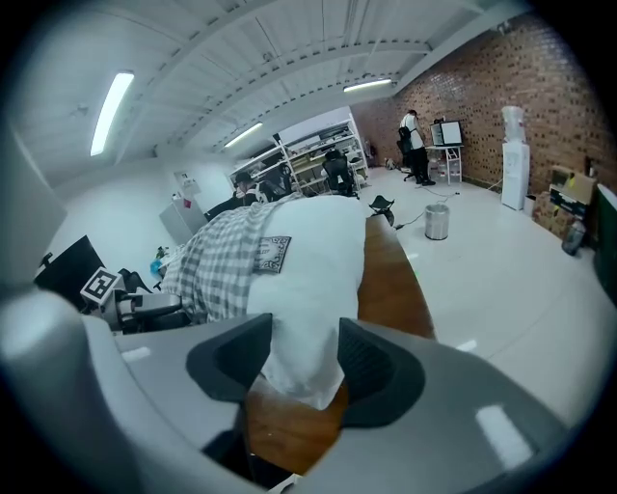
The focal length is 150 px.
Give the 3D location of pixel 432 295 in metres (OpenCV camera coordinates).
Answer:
(0.849, 0.351, 0.784)

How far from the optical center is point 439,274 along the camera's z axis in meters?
0.881

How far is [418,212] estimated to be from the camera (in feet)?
5.465

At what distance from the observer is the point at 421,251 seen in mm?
1149

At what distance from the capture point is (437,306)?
2.336ft

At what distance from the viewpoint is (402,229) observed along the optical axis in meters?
1.542

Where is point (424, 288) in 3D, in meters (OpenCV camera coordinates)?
(0.841, 0.315, 0.861)

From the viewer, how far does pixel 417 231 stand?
139.4 centimetres

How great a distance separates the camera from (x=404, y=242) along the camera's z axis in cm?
134.1

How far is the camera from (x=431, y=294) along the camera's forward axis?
79.4 centimetres

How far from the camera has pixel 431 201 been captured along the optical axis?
5.821 ft
